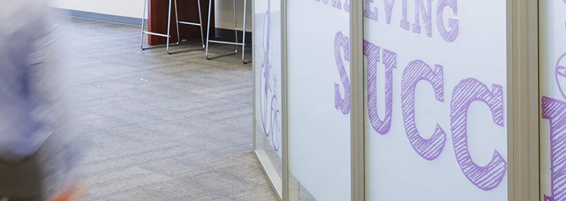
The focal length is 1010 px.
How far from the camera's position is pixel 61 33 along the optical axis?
231 cm

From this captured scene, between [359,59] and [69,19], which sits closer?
[359,59]

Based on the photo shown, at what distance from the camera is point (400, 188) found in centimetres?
299

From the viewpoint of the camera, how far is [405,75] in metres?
2.87

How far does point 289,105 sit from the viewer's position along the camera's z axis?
13.9ft

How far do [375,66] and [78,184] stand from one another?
1069 millimetres

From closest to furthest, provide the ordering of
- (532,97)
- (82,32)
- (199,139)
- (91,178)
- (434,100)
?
(532,97) → (434,100) → (91,178) → (199,139) → (82,32)

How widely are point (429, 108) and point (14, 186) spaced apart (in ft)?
3.66

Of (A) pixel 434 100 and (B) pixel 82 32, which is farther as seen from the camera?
(B) pixel 82 32

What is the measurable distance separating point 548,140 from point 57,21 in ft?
3.63

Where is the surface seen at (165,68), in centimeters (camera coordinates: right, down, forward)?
(-98, -27, 848)

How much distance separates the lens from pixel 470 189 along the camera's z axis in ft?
8.42

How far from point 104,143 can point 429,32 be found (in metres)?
3.23

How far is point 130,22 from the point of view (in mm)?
11542

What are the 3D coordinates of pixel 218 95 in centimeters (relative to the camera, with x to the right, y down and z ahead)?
(-46, -4, 727)

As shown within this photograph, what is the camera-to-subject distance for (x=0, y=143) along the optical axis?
226cm

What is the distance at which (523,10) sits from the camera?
7.25ft

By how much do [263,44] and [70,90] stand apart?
271cm

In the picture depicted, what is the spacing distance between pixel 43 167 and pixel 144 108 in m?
4.34

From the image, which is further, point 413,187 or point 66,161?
point 413,187

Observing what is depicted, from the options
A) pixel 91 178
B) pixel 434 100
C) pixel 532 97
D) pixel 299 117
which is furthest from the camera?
pixel 91 178

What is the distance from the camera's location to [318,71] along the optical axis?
12.2ft

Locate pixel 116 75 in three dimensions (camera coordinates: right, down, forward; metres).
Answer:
(-1.33, -0.20, 8.03)
